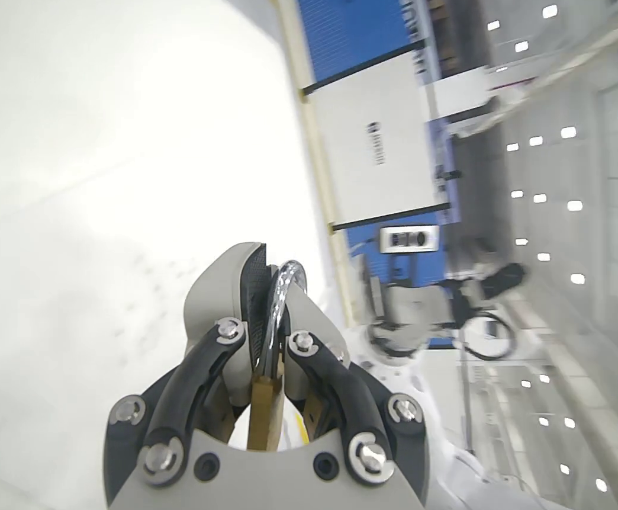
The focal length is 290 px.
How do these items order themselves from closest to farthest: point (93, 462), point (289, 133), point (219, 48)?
point (93, 462)
point (219, 48)
point (289, 133)

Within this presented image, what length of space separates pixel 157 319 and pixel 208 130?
23.2cm

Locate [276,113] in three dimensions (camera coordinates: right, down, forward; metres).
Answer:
(-0.062, -0.267, 0.539)

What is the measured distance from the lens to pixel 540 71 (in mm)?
5130

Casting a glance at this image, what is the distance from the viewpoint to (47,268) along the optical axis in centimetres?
15.7

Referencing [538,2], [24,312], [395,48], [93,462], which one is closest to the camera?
[24,312]

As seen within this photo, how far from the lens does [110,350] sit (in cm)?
18.9

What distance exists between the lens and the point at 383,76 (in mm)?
2790

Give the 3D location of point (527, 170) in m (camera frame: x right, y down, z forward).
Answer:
(4.094, -1.582, 5.654)

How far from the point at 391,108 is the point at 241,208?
9.645 ft

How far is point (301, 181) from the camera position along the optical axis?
0.64 m

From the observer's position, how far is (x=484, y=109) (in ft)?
19.12

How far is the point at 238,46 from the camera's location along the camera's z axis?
428 mm

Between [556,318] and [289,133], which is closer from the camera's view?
[289,133]

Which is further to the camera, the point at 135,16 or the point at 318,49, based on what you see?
the point at 318,49

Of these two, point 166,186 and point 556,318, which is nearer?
point 166,186

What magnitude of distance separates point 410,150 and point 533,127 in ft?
14.04

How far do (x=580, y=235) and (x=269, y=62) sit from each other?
7.04 metres

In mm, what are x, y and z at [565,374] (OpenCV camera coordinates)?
(4309, 2000, 4832)

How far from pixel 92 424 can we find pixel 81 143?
20.2cm

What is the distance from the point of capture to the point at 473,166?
6091 millimetres

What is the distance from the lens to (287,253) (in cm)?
52.3

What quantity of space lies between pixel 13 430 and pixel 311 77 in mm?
3468
